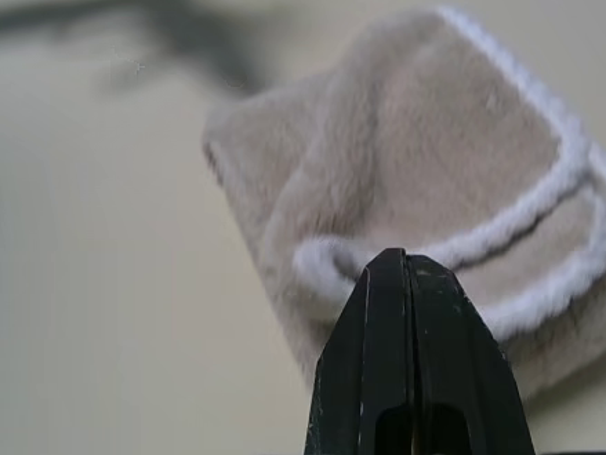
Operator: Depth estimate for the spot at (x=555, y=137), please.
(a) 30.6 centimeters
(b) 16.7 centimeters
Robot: b
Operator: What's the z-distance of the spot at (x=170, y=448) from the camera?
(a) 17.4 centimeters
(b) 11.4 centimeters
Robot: a
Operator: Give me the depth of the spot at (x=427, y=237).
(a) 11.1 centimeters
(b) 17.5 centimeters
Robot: b
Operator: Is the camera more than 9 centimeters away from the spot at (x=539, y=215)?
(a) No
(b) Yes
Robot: b
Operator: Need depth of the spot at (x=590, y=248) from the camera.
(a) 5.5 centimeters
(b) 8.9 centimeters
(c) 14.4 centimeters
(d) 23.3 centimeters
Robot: c
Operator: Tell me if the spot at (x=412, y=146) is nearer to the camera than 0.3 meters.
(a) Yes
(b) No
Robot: a
